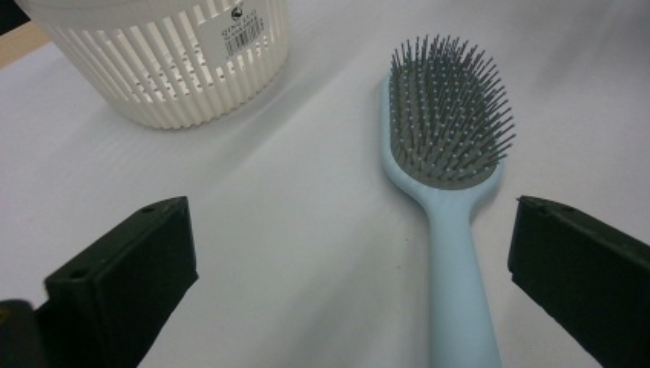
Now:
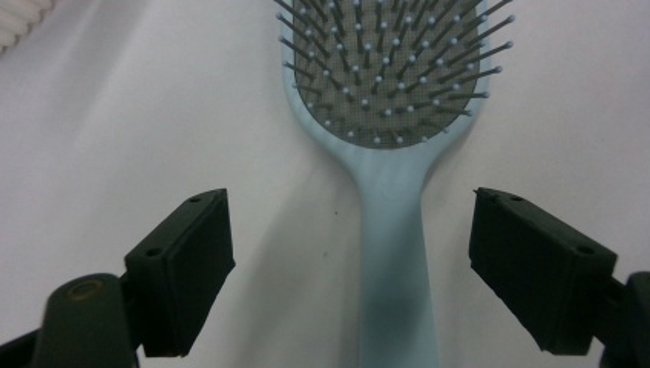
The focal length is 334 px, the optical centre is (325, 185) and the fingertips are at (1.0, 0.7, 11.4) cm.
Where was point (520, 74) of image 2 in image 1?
[522, 161]
